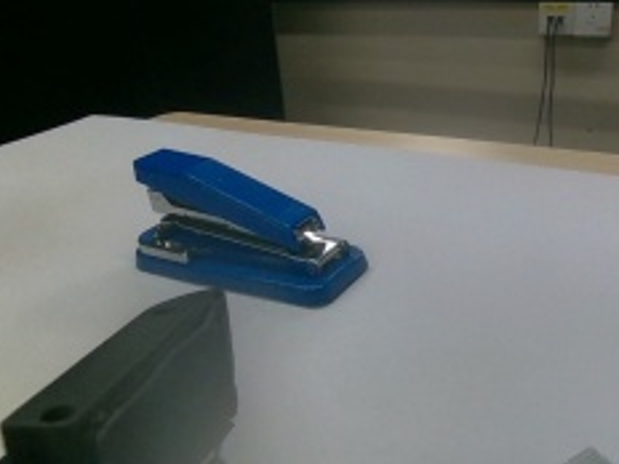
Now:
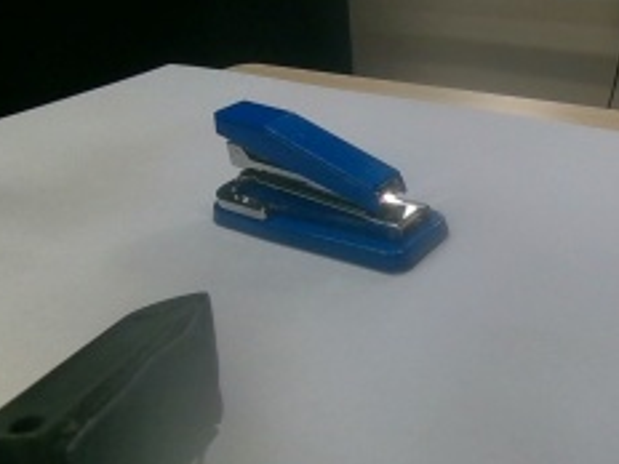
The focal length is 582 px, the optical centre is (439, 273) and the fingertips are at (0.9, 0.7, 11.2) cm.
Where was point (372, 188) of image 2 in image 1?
[291, 226]
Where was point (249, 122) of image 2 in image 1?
[169, 169]
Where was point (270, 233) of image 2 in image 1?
[193, 275]
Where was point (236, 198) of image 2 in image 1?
[158, 243]
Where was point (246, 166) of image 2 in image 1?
[168, 212]
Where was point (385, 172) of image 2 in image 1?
[303, 211]
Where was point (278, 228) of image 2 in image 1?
[201, 270]
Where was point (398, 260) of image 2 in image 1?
[319, 294]
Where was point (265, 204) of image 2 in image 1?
[187, 247]
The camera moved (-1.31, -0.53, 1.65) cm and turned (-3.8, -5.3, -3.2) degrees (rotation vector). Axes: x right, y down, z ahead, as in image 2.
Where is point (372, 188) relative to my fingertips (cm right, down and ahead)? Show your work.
Match in image 1: (291, 226)
Lens distortion: small
Without the rotation = (291, 226) rotated by (3.8, 5.3, 3.2) degrees = (350, 181)
Disparity in x = 350 - 372 = -22 px
Pixels from centre = 350 - 439 = -89 px
Depth = (focal length × move right - pixels from centre × move ahead) / disparity = (582 × (-1.31) - (-89) × 1.65) / (-22) = (-762.42 - (-146.85)) / (-22) = -615.57 / (-22) = 28.0 cm
Right of the camera = (x - centre x) × depth / focal length = (372 - 439) × 28.0 / 582 = -3.2 cm
Down from the camera = (y - centre y) × depth / focal length = (188 - 273) × 28.0 / 582 = -4.1 cm
Offset = (right, down, depth) - fingertips = (-3.2, -4.1, 28.0) - (0.9, 0.7, 11.2) = (-4.1, -4.8, 16.8) cm
Would closing now pinch that exact spot? no
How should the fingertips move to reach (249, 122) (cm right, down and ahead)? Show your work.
Match in image 1: (169, 169)
Lens distortion: small, but there's too little parallax to triangulate reliably
Estimated depth ≈ 29.9 cm
Right of the camera = (x - centre x) × depth / focal length = (249 - 439) × 29.9 / 582 = -9.8 cm
Down from the camera = (y - centre y) × depth / focal length = (122 - 273) × 29.9 / 582 = -7.8 cm
Offset = (right, down, depth) - fingertips = (-9.8, -7.8, 29.9) - (0.9, 0.7, 11.2) = (-10.7, -8.5, 18.7) cm
Would closing now pinch that exact spot? no
